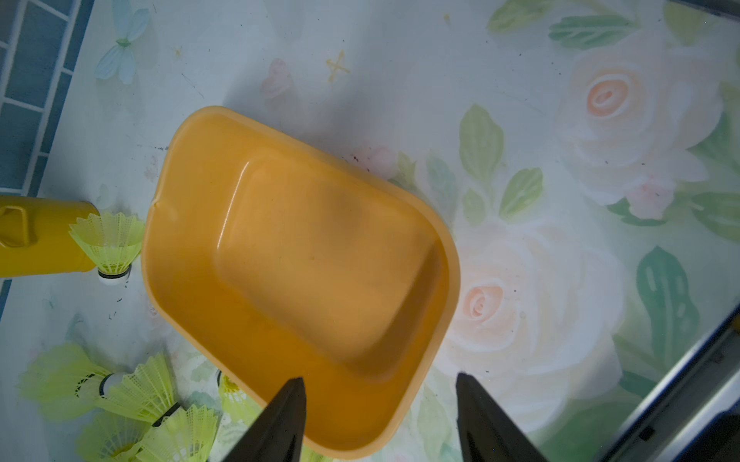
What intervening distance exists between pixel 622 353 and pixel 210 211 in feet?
1.146

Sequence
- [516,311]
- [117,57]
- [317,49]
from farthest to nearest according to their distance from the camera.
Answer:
[117,57] > [317,49] > [516,311]

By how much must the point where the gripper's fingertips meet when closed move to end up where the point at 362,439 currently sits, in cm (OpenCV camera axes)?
(-0.7, 6.8, 6.8)

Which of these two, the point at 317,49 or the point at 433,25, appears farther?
the point at 317,49

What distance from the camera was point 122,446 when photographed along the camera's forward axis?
29.0 centimetres

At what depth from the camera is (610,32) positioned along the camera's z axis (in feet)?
0.558

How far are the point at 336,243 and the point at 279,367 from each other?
0.107 meters

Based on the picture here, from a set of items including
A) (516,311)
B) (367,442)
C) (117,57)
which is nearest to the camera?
(367,442)

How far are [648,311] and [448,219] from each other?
0.135m

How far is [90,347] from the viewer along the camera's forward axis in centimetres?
36.5

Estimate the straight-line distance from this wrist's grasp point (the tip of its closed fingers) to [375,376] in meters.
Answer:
0.143

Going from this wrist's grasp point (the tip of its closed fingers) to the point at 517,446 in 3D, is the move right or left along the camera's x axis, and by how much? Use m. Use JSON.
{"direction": "right", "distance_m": 0.034}

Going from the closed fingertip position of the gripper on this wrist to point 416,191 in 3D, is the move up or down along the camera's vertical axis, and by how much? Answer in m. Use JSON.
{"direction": "up", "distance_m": 0.086}

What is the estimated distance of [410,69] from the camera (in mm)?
213

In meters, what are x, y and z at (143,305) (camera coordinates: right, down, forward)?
(-0.289, 0.079, 0.328)

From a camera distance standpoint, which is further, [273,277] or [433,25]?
[273,277]

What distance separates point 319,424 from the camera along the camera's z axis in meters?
0.175

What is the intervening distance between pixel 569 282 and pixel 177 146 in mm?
312

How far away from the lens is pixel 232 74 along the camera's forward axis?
27.6 cm

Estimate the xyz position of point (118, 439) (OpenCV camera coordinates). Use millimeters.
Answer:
(-284, 210, 290)

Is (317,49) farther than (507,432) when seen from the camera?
Yes

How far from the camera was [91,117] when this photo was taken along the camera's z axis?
1.174ft

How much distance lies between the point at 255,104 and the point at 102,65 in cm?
27.2

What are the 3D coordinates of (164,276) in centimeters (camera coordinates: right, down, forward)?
(-18.6, 3.2, 23.3)

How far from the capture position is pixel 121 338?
34.3 centimetres

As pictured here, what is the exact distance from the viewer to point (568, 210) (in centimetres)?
17.8

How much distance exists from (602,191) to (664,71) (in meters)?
0.075
